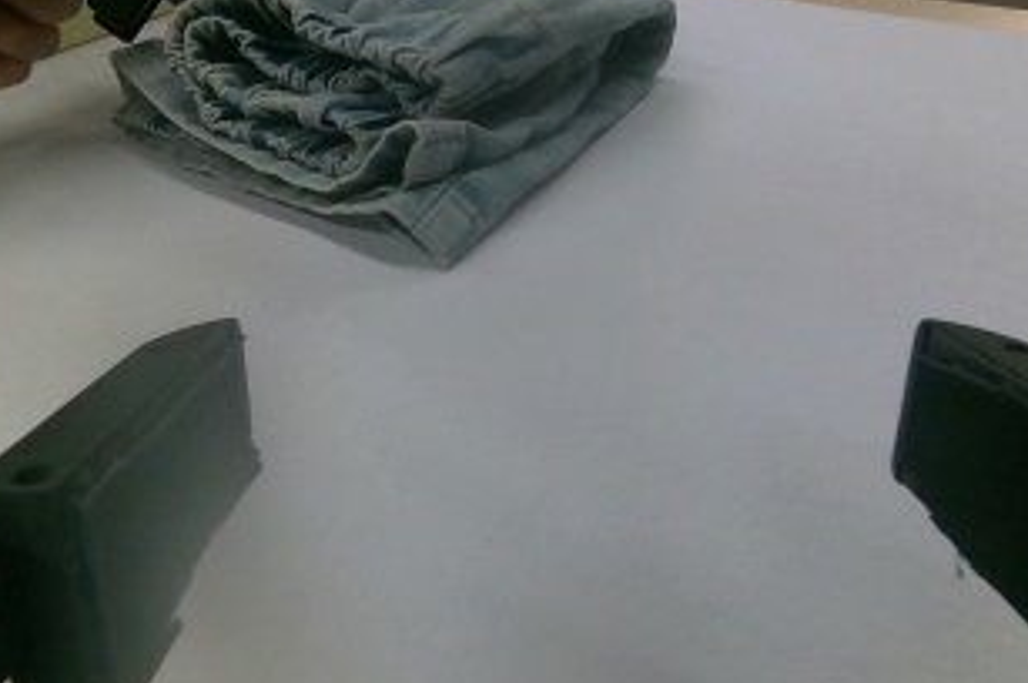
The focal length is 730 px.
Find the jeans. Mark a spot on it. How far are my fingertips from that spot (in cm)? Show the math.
Where the fingertips would meet: pixel (562, 343), depth ≈ 11.2 cm
Jeans: pixel (416, 85), depth ≈ 24.0 cm
Ahead = object depth - fingertip depth = 24.0 - 11.2 = 12.8 cm
Right of the fingertips ≈ -3.8 cm
Down from the fingertips ≈ -7.7 cm
Total distance = √(ahead² + right² + down²) = √(12.8² + (-3.8)² + (-7.7)²) = 15.4 cm
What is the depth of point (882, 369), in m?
0.187
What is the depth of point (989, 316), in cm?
20.0
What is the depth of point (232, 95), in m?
0.259
